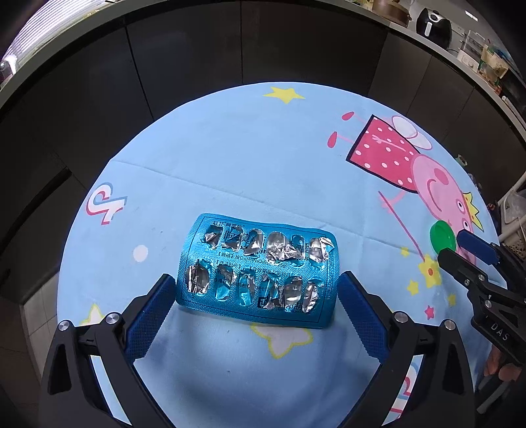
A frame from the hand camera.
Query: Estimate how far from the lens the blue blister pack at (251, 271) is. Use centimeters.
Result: 11.3cm
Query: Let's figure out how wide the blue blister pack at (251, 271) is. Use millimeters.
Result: 62mm
